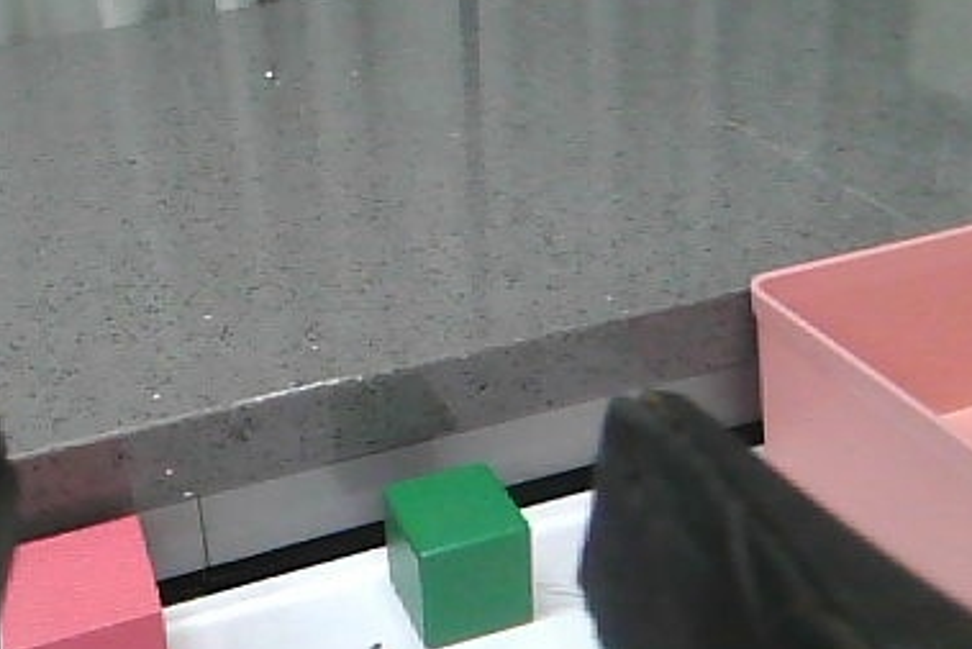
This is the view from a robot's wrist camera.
* **3D distance between the pink cube at (83, 632) and the pink bin at (950, 375):** 42.8 cm
* **gripper opening for the green cube at (460, 539):** 6.1 cm
* **farther of the pink cube at (83, 632) and the pink bin:** the pink bin
* **the green cube at (460, 539) depth from viewpoint:** 50.5 cm
